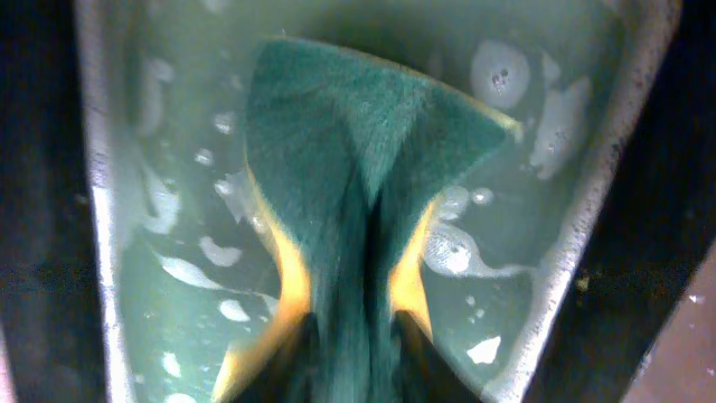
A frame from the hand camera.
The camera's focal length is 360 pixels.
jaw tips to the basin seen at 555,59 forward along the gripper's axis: 4.8 cm.
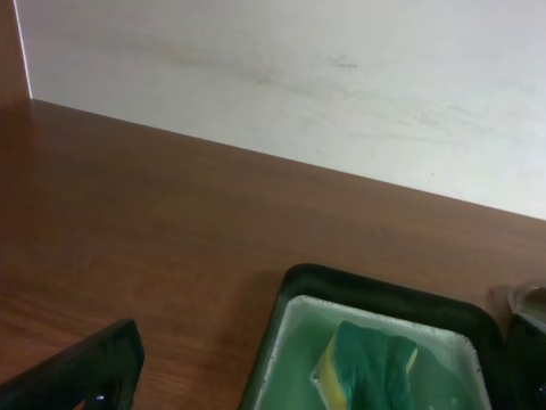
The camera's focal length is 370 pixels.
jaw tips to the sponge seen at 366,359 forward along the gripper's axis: 12.0 cm.
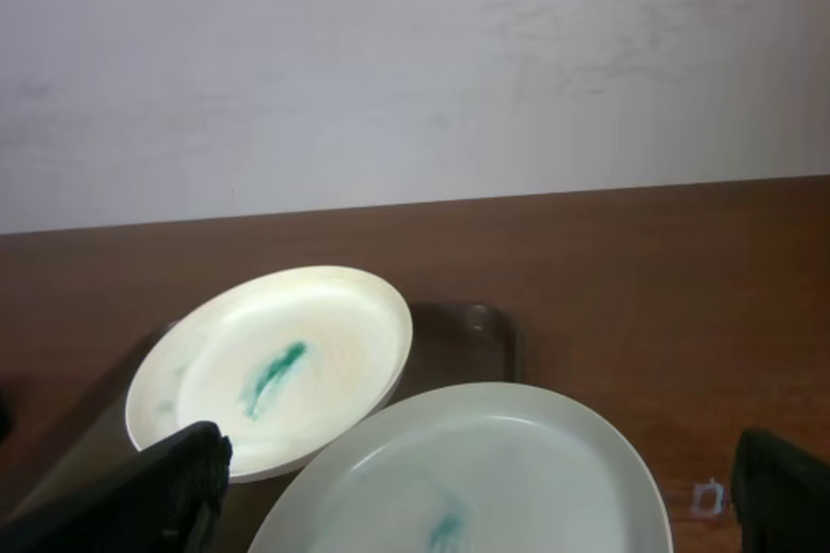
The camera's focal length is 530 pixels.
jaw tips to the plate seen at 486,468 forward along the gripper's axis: 13.5 cm.
